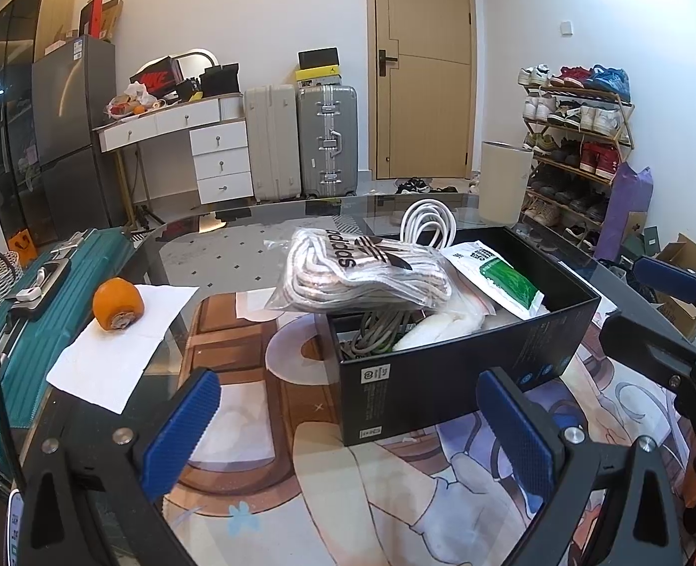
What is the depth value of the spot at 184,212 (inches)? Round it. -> 73
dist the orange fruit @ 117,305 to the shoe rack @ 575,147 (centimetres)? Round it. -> 186
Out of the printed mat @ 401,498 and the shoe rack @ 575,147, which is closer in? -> printed mat
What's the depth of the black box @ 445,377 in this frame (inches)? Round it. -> 6
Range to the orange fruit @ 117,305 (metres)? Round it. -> 0.23
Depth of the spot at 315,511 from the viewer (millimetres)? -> 125
